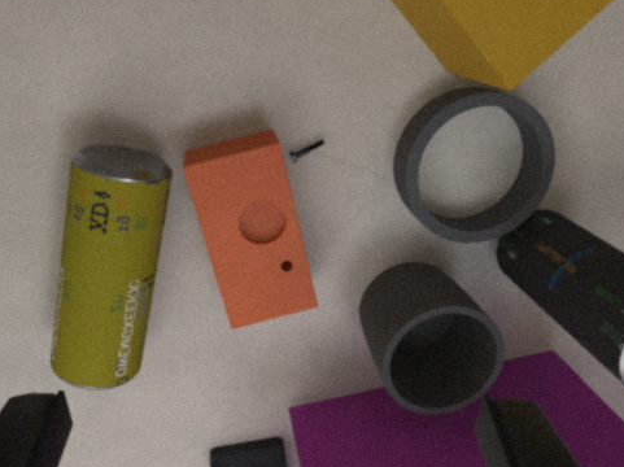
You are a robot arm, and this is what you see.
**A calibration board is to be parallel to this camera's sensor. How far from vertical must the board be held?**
roughly 66°

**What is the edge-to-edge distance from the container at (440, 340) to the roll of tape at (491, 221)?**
roughly 1in

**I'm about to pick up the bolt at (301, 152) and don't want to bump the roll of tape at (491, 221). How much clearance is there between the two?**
roughly 2in

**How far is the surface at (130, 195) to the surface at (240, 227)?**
roughly 3in

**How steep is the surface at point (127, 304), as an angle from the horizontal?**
roughly 33°

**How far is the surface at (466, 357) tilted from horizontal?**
roughly 89°

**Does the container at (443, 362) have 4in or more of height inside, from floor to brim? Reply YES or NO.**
NO

